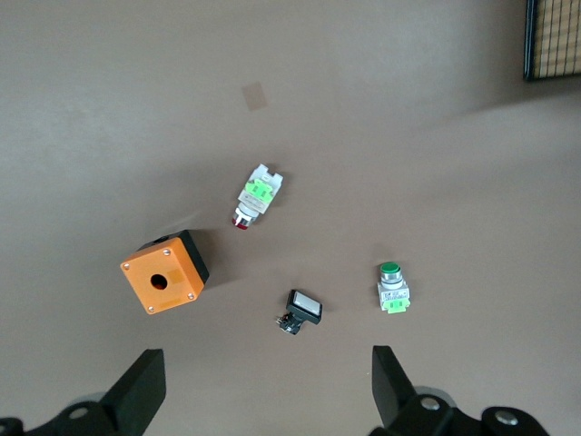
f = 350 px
3D dist the point at (478, 68) to the point at (519, 245) (centimetres)	23.4
the point at (362, 17) range from camera (centimetres)	38.6
depth at the point at (519, 245) (centimetres)	46.3
range to the point at (211, 219) (centimetres)	46.9
distance camera to the point at (478, 68) (centimetres)	39.7
the point at (211, 219) ↔ the point at (362, 17) distance (centimetres)	30.2
closer to viewer the point at (67, 260) vs the point at (522, 93)	point at (522, 93)
depth to the point at (549, 239) (centimetres)	45.9
